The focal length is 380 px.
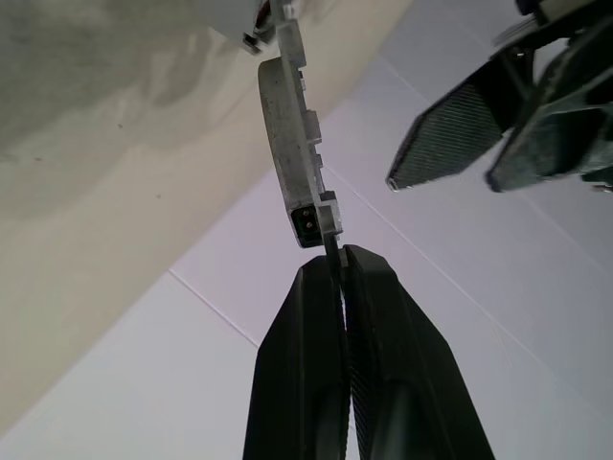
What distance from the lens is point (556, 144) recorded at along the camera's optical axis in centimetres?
11.7

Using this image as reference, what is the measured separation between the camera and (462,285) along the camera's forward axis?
76.9 centimetres

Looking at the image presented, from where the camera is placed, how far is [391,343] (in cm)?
6.5

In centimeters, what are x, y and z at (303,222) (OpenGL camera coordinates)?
(0.0, 0.2, -9.7)

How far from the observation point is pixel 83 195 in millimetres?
198

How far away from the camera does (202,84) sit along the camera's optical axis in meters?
0.223

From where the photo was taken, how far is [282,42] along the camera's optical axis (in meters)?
0.088

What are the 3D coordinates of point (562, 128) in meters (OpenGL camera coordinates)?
(0.079, 0.031, -0.113)

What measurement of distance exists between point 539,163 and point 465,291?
0.710m

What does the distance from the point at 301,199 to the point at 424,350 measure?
0.047m

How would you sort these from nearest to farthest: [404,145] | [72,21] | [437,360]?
[437,360] < [72,21] < [404,145]

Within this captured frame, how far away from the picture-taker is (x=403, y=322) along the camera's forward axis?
69 millimetres

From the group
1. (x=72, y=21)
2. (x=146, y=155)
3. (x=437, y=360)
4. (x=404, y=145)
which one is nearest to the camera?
(x=437, y=360)

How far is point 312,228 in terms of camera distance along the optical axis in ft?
0.316

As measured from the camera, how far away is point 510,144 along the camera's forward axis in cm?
12.6

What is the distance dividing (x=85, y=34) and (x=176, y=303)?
51.7 centimetres

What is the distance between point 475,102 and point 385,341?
12.3 cm

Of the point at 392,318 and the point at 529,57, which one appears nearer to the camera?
the point at 392,318

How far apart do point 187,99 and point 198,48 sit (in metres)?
0.036

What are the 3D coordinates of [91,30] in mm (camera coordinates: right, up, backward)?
(-70, 66, -124)

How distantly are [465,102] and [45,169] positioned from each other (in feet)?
0.573

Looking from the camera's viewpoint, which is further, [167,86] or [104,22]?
[167,86]

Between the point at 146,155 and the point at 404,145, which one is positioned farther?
the point at 146,155
